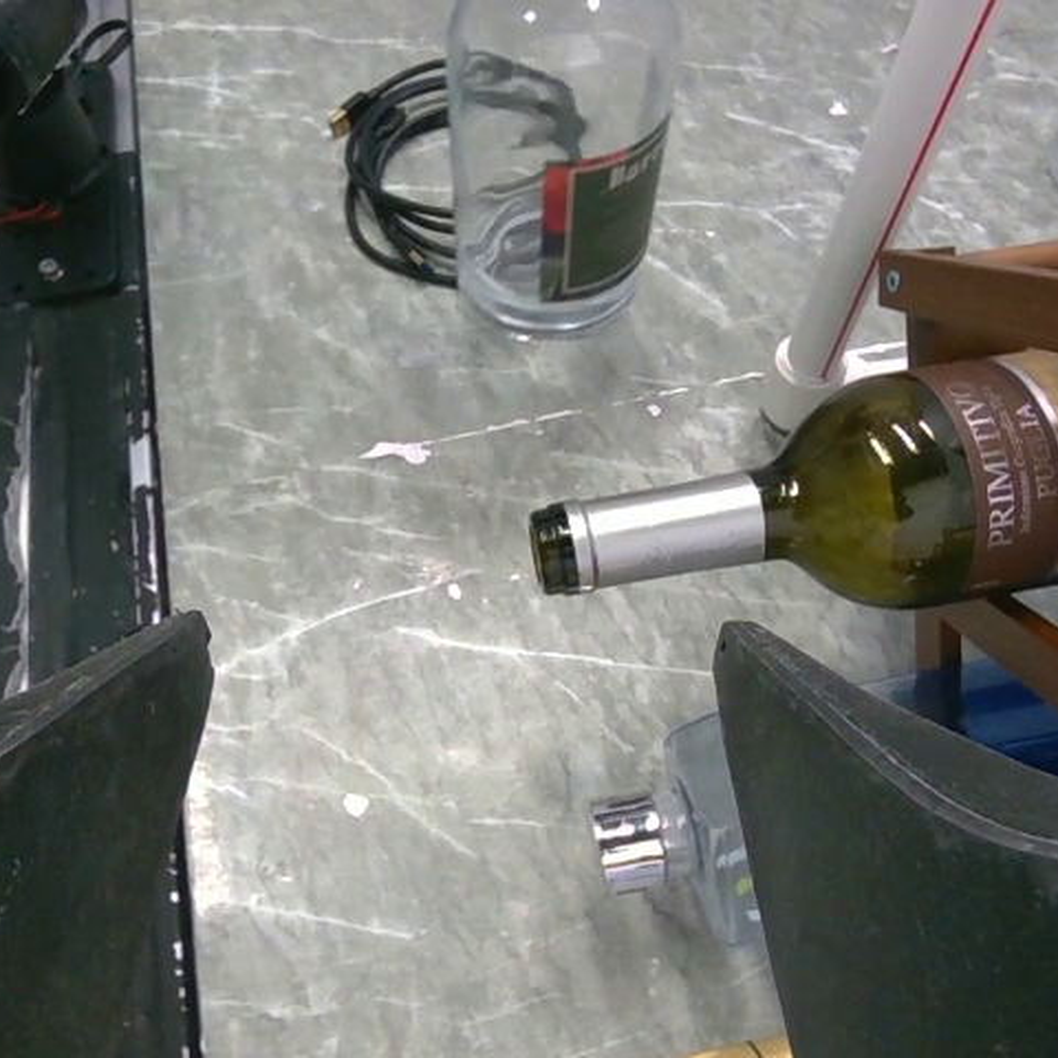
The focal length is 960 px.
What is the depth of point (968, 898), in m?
0.069
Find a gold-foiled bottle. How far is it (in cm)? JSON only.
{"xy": [920, 497], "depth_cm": 27.2}
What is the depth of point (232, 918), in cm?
38.8
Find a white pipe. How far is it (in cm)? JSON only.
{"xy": [907, 111], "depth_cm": 31.3}
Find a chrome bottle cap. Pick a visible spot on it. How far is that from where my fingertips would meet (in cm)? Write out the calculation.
Where the fingertips would meet: pixel (456, 645), depth ~ 14.9 cm
Chrome bottle cap: pixel (629, 825), depth ~ 32.2 cm
Forward = object depth - fingertip depth = 32.2 - 14.9 = 17.3 cm
Right of the fingertips ~ 5.2 cm
Down from the fingertips ~ 8.3 cm
Total distance = sqrt(forward**2 + right**2 + down**2) = sqrt(17.3**2 + 5.2**2 + 8.3**2) = 19.9 cm
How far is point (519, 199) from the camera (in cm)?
39.8
